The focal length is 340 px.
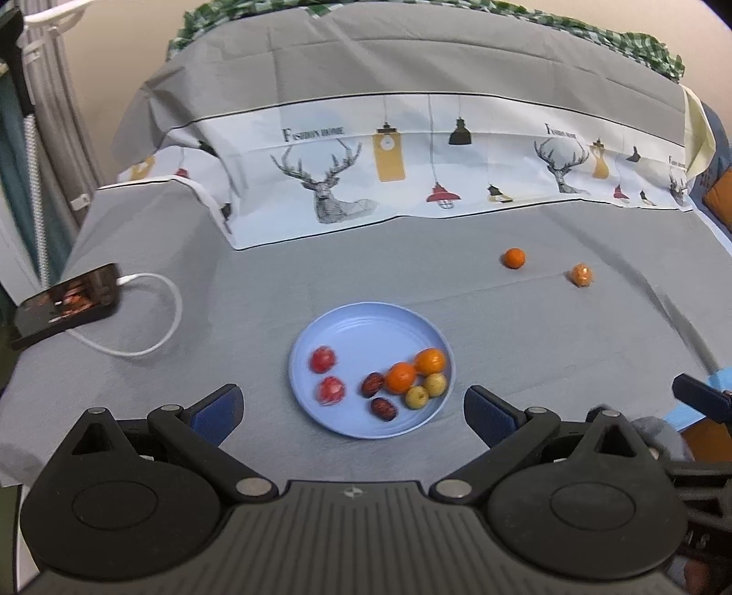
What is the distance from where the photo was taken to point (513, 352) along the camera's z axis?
0.437 m

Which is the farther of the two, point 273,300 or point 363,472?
point 273,300

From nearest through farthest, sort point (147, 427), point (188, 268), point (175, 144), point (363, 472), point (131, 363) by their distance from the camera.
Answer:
point (147, 427)
point (131, 363)
point (363, 472)
point (188, 268)
point (175, 144)

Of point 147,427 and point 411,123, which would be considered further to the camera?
point 411,123

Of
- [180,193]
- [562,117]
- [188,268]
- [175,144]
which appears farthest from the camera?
[562,117]

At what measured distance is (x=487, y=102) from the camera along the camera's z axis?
625 millimetres

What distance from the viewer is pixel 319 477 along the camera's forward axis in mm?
333

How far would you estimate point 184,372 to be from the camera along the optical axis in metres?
0.353

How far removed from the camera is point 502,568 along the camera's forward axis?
37 mm

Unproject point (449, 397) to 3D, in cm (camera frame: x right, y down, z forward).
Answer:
(11.5, 11.3, 39.6)

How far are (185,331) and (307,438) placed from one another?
0.198 m

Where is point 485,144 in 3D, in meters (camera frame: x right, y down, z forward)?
(0.298, -0.373, 0.686)

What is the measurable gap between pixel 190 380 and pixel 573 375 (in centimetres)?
50.1

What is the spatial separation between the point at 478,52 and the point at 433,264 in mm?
514

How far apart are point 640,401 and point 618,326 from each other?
0.472 ft

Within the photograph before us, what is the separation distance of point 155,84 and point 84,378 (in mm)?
641

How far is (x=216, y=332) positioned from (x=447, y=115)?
0.634 meters

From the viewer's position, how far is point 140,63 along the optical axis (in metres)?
0.590

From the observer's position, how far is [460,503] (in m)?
0.055

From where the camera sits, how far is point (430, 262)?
1.872ft

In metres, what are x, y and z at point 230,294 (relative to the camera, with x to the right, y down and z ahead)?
(-0.199, -0.018, 0.514)

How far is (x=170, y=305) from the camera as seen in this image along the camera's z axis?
0.342 metres

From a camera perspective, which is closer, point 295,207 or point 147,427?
point 147,427
